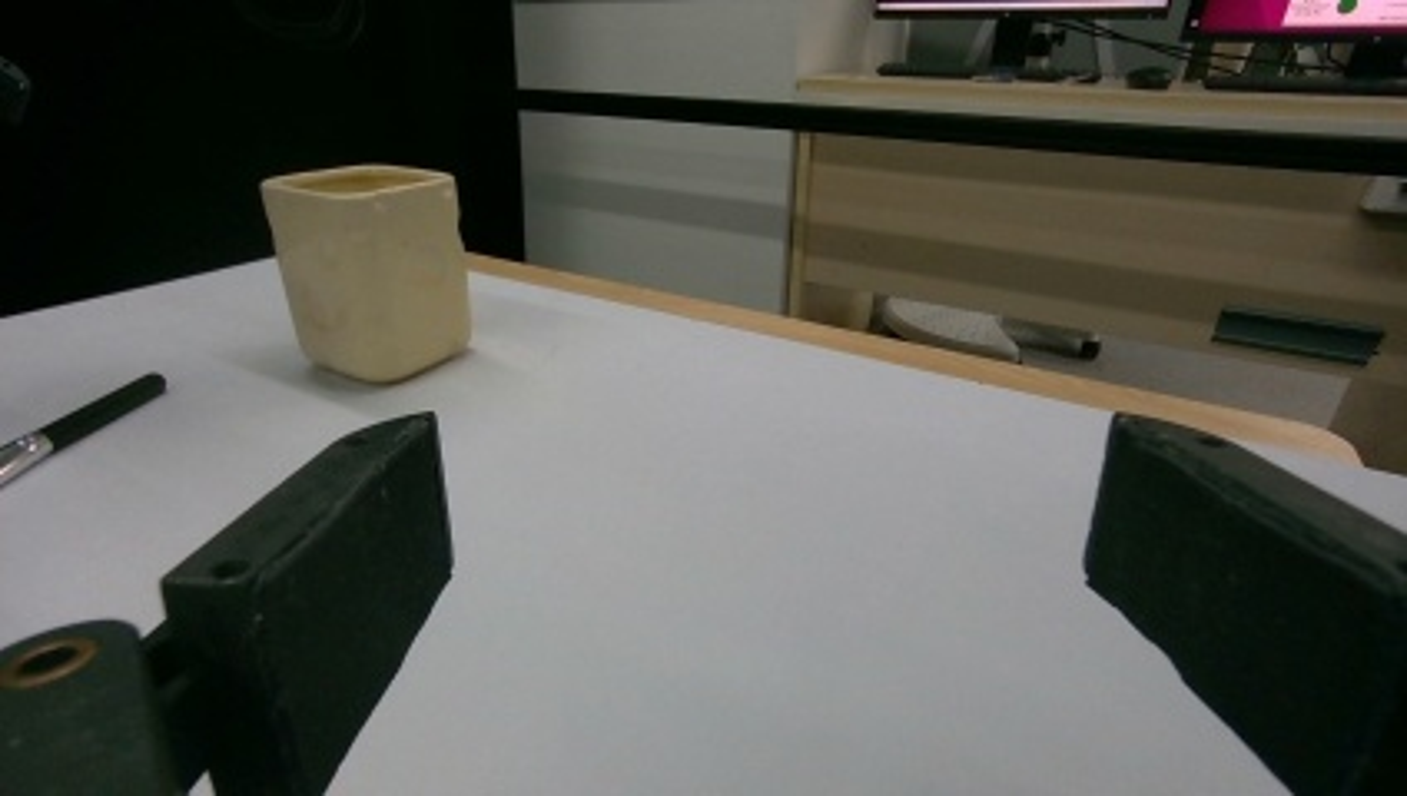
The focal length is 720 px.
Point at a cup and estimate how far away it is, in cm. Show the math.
Pixel: (363, 220)
Edge pixels: (284, 285), (462, 261)
Size in the image = sqrt((462 - 284)**2 + (285 - 261)**2) = 180 px
Actual size ~ 9.6 cm
Distance = focal length * actual size / size in the image = 720 * 9.6 / 180 = 38.4 cm
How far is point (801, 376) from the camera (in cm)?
43.6
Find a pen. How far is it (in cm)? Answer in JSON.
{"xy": [41, 442], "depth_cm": 33.6}
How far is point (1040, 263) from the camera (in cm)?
136.4
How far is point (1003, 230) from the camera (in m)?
1.373
